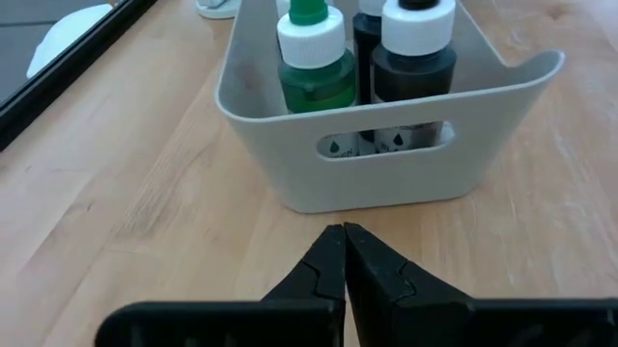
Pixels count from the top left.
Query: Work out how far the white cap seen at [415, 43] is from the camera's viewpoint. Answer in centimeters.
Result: ~12.8 centimeters
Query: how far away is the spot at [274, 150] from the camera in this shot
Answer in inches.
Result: ~5.4 inches
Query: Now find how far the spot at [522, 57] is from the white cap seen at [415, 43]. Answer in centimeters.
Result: ~17.7 centimeters
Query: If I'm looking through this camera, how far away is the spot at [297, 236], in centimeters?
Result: ~18.0 centimeters
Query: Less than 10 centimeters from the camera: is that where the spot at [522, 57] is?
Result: no
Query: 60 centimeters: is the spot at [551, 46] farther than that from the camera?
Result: no
